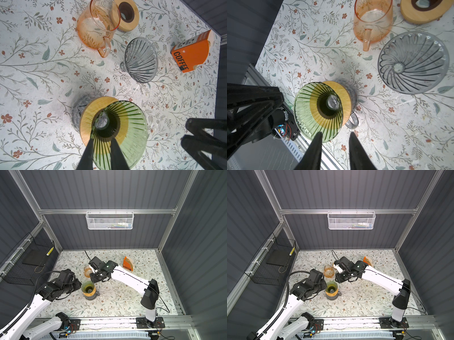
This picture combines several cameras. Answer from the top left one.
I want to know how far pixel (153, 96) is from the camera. 40.6 centimetres
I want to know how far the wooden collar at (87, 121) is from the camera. 17.5 centimetres
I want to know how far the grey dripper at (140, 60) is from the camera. 32.1 centimetres
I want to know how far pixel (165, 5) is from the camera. 46.2 centimetres
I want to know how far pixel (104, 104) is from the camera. 19.3 centimetres
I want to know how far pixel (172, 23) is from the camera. 47.8 centimetres
